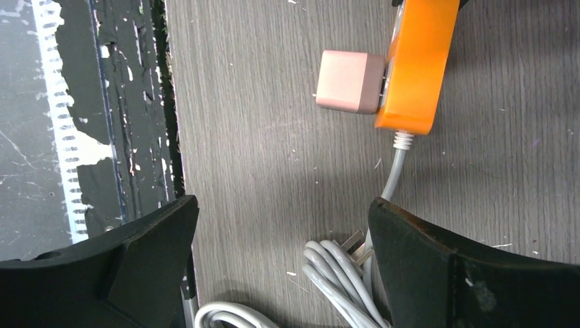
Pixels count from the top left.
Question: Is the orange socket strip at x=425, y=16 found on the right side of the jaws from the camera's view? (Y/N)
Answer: Y

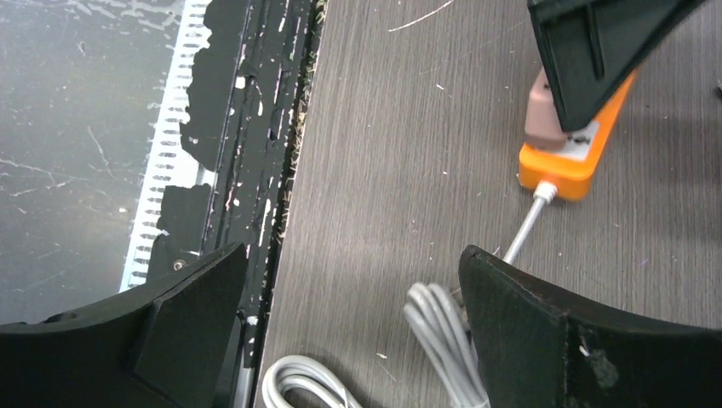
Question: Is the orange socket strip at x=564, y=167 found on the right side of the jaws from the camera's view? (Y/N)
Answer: Y

